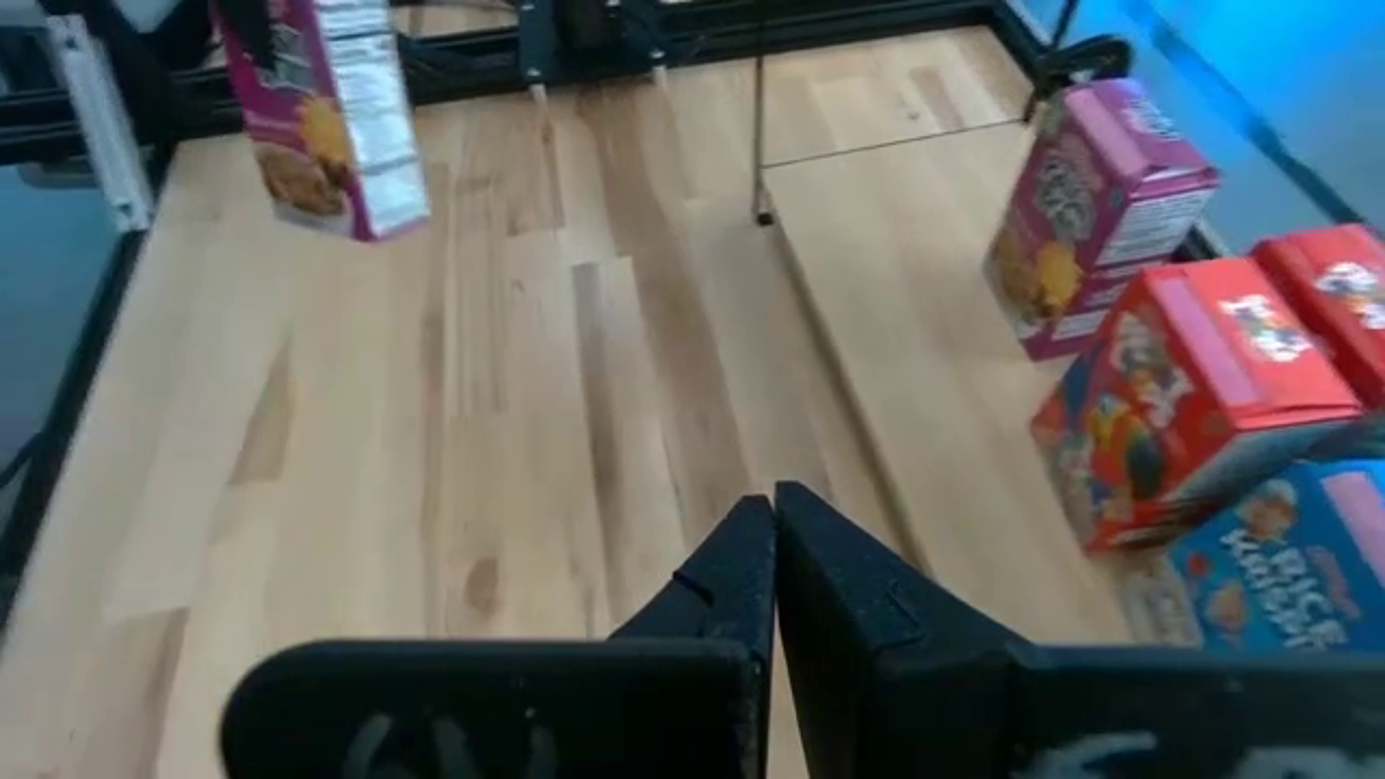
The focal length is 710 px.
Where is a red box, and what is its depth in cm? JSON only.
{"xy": [1199, 392], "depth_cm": 24.1}
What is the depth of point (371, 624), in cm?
36.5
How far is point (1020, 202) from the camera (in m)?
0.372
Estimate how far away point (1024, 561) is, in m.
0.326
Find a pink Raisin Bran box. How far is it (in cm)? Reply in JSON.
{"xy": [1117, 180], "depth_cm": 29.7}
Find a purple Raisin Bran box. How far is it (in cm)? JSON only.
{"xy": [325, 104], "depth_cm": 32.8}
